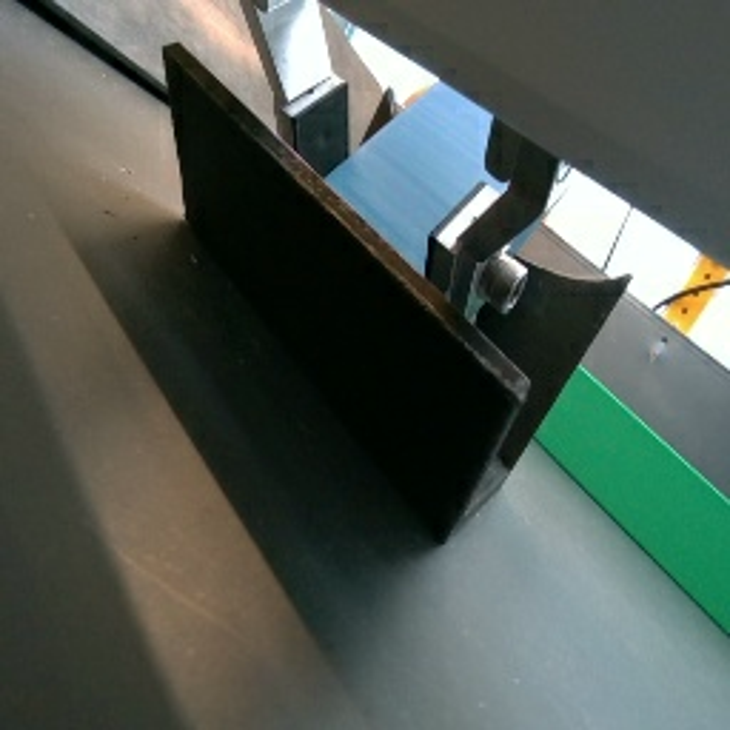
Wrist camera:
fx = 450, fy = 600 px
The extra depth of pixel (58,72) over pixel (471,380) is 10.5cm.
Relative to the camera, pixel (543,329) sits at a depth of 16.7cm.
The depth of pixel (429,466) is 10.1cm.
